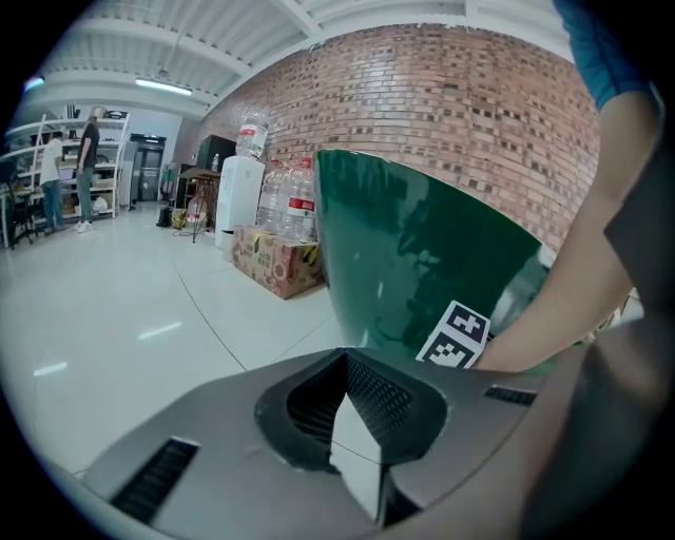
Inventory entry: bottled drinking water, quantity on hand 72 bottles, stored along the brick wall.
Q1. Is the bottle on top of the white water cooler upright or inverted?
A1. The bottle is inverted, with its neck pointing down into the cooler.

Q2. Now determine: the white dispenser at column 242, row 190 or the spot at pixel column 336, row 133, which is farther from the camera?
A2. the white dispenser at column 242, row 190

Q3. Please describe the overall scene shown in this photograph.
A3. The photograph presents a wide-angle view of an indoor workspace with a glossy pale floor, a brick wall and a white ceiling. A gripper occupies the foreground, with a large dark green object and a person's arm beside it. Farther back are large plastic bottles, a cardboard box, shelving and people standing.

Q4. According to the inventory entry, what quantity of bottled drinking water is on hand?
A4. The inventory entry records 72 bottles on hand.

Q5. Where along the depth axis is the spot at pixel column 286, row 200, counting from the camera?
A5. 91.1 centimetres

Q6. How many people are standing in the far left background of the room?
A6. Two people are standing in the far left background.

